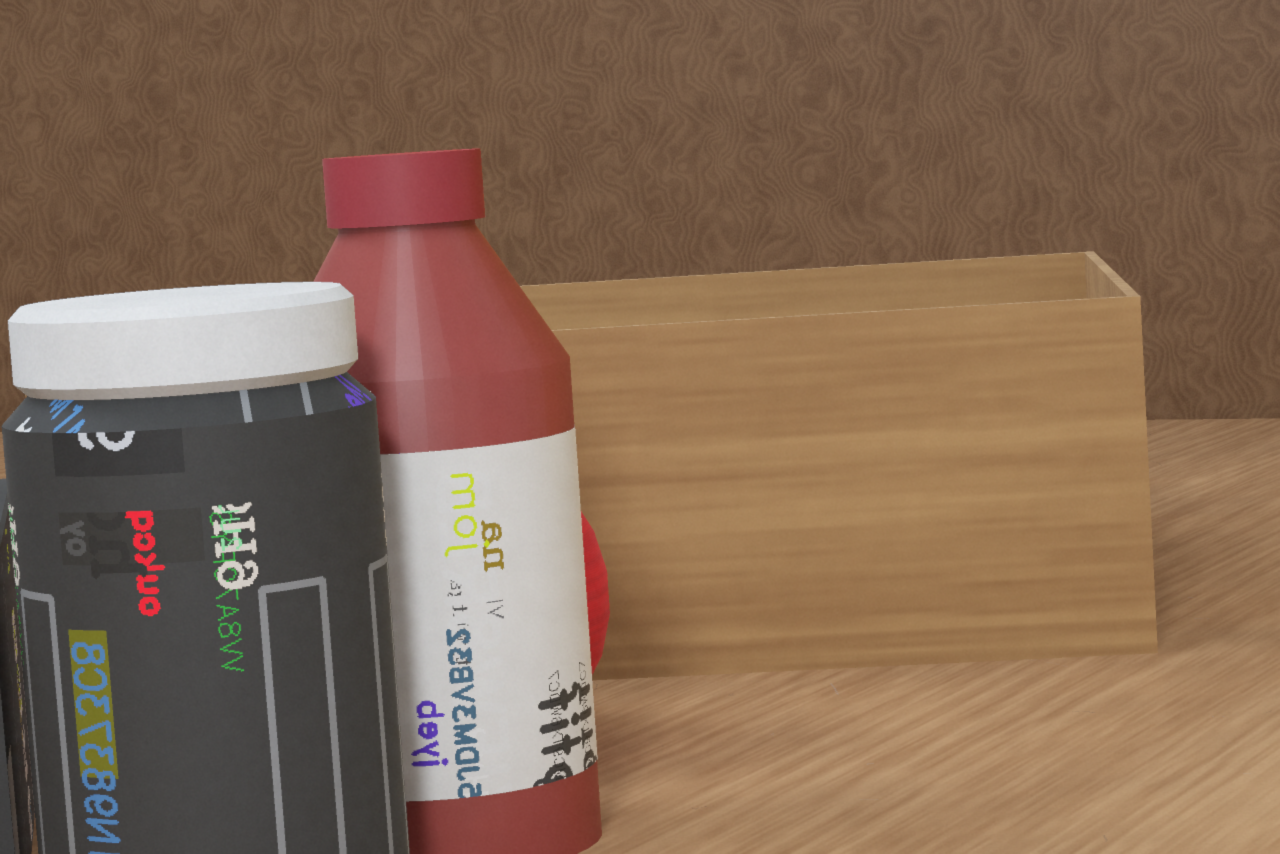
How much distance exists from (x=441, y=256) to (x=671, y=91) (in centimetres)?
78.4

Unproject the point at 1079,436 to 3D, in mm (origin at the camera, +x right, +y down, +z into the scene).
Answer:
(106, 2, 761)

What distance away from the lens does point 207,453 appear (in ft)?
1.707

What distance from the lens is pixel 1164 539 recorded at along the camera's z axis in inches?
37.40

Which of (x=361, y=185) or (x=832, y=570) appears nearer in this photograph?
(x=361, y=185)

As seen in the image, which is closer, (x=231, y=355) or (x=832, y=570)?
(x=231, y=355)

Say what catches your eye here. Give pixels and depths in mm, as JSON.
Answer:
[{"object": "jar", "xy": [203, 575], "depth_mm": 522}]

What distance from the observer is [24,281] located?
1.541 meters

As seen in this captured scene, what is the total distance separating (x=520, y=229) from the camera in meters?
1.406

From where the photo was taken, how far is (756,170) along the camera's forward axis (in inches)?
53.05

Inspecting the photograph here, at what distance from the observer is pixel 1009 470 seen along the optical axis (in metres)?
0.764

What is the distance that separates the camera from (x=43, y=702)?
1.763 ft

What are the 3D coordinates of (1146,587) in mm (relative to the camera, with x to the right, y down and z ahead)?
(122, 39, 764)

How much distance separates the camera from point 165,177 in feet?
4.902

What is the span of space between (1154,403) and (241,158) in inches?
17.84

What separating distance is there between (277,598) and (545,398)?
0.083m

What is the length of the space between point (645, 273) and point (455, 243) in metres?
0.789

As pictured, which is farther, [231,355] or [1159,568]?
[1159,568]
